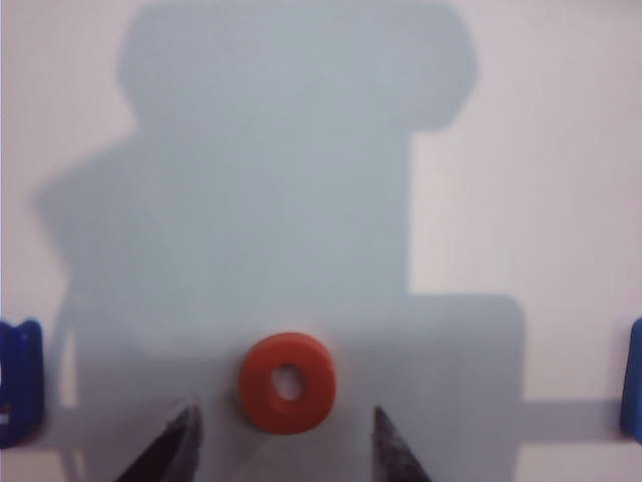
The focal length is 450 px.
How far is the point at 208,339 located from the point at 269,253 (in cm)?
2.7

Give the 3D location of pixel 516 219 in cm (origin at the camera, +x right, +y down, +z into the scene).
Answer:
(4.8, -0.5, 11.5)

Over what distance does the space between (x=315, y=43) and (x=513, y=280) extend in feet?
0.252

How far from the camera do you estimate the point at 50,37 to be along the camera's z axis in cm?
10.8

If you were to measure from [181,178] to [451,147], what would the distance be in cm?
6.7

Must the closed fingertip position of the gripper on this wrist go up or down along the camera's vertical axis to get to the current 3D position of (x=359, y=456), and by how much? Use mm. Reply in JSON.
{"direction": "down", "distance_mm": 20}

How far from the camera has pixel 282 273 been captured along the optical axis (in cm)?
11.5

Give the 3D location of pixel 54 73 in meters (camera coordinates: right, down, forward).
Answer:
(-0.064, -0.039, 0.108)

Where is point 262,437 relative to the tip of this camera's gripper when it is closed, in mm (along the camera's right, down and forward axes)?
(-8, 15, 24)

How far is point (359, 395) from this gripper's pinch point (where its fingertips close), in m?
0.030

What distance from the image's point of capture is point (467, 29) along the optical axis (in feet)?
0.360

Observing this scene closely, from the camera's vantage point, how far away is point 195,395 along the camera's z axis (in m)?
0.118

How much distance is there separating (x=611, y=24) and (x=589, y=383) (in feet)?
0.297

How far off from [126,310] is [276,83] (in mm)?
68

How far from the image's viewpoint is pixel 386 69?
0.110 m

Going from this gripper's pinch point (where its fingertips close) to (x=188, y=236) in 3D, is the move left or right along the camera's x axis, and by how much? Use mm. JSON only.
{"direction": "left", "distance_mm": 26}

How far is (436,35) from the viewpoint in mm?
110

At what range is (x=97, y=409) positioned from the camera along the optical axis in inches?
4.66

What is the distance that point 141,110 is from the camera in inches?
4.33

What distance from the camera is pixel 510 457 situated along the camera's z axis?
0.123 metres

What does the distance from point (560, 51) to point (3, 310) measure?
5.96 inches

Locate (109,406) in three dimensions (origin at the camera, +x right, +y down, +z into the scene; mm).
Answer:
(-56, 43, 118)
